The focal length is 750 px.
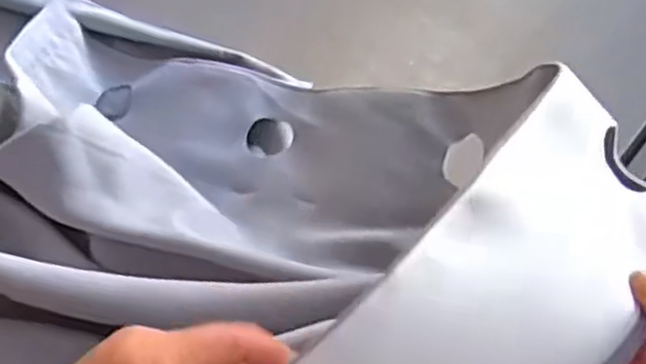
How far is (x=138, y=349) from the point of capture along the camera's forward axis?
0.31 meters

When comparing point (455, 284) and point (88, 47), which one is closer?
point (455, 284)

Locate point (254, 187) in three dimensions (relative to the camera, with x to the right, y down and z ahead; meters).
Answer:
(-0.053, 0.004, 0.594)

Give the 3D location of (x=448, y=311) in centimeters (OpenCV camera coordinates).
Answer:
(5.2, 5.4, 30.5)

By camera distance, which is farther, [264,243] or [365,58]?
[365,58]

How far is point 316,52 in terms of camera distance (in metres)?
0.69

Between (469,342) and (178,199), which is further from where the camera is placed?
(178,199)

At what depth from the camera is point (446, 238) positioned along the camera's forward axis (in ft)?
1.02

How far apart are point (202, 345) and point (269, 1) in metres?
0.47

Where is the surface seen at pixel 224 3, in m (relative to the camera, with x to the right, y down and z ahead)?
(-0.092, -0.169, 0.716)

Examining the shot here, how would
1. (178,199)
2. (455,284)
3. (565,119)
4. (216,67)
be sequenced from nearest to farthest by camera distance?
(455,284), (565,119), (178,199), (216,67)

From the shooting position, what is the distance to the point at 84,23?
2.228 ft

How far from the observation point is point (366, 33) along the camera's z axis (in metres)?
0.69

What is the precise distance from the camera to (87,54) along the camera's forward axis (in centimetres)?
66.8

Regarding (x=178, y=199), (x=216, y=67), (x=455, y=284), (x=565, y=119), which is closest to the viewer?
(x=455, y=284)

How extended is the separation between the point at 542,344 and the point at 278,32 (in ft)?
1.50

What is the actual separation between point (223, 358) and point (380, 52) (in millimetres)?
416

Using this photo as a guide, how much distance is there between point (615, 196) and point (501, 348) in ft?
0.32

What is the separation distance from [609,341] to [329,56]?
16.47 inches

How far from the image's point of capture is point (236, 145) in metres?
0.61

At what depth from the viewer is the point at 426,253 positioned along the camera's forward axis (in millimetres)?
307

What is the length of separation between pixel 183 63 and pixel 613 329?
427mm

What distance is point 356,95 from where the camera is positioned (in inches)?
23.25
